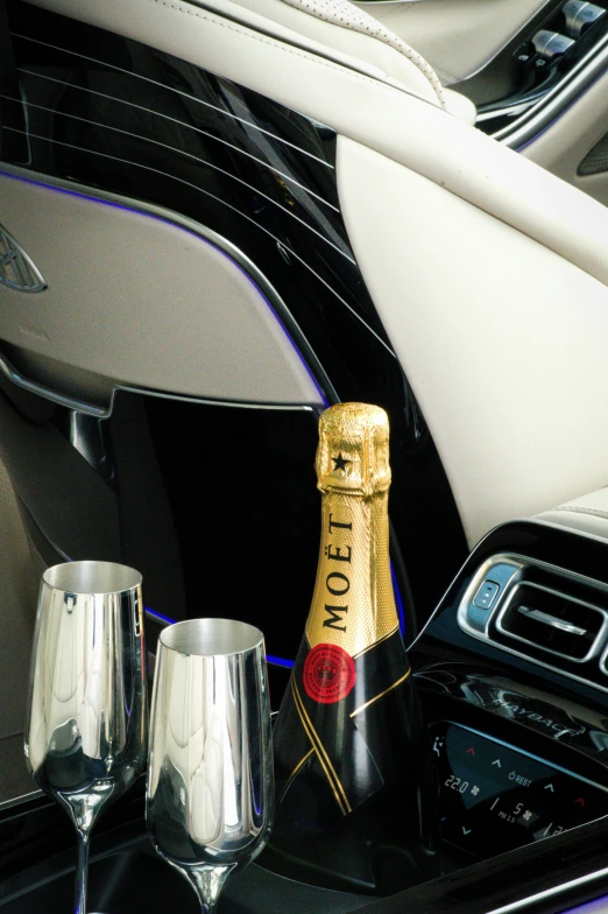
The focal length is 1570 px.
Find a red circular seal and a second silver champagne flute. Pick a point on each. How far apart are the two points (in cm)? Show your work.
Red circular seal: pixel (329, 674), depth ≈ 87.3 cm
Second silver champagne flute: pixel (89, 691), depth ≈ 78.2 cm
Difference across the image ≈ 12.1 cm
Depth difference = 87.3 - 78.2 = 9.1 cm
Straight-line distance = √(difference across the image² + depth difference²) = √(12.1² + 9.1²) = 15.1 cm
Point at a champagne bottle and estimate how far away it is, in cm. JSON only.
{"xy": [350, 690], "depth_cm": 86.8}
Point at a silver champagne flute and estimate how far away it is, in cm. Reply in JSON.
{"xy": [209, 752], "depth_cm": 73.8}
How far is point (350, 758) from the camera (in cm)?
87.0
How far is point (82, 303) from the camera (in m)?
1.234
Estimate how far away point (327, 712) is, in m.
0.873
